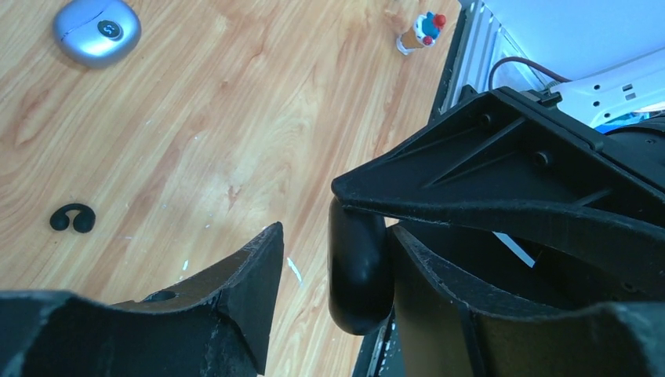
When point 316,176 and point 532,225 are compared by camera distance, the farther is point 316,176.
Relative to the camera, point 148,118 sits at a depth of 294 mm.
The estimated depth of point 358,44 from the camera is 449 mm.
